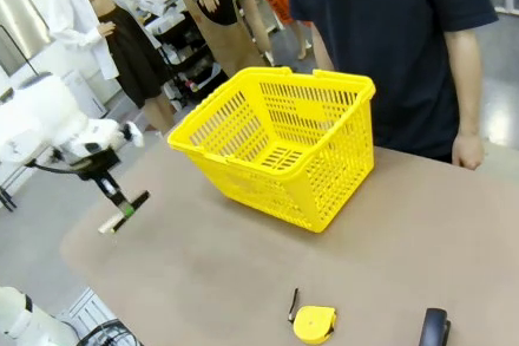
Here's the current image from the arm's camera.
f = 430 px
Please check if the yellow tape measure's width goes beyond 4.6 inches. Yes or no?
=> No
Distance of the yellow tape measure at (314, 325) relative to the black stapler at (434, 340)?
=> In the real scene, the black stapler and the yellow tape measure are separated by 7.4 inches, point to point.
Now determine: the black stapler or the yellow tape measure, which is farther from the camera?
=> Looking at the black stapler and the yellow tape measure, the one further back is the yellow tape measure.
